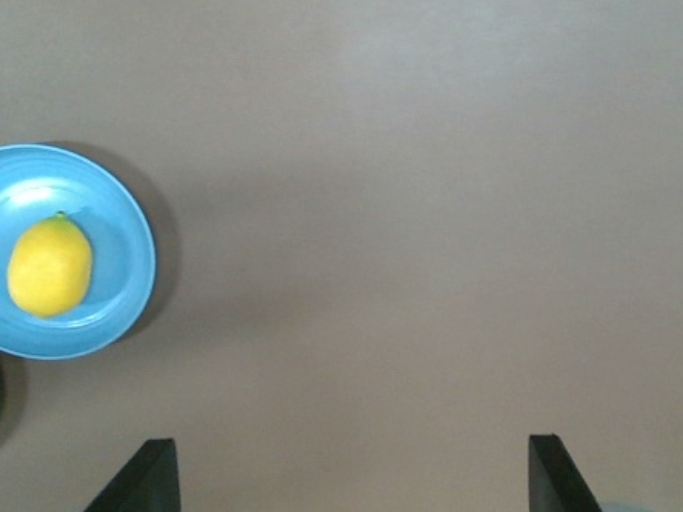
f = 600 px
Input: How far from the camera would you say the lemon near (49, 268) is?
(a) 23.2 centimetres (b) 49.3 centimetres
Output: (b) 49.3 centimetres
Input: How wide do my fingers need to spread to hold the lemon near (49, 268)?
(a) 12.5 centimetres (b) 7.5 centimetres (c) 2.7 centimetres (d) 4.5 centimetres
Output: (b) 7.5 centimetres
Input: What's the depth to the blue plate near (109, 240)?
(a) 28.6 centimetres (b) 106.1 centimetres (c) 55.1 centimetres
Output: (c) 55.1 centimetres
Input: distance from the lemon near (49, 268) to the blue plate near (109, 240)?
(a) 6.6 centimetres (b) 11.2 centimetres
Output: (a) 6.6 centimetres
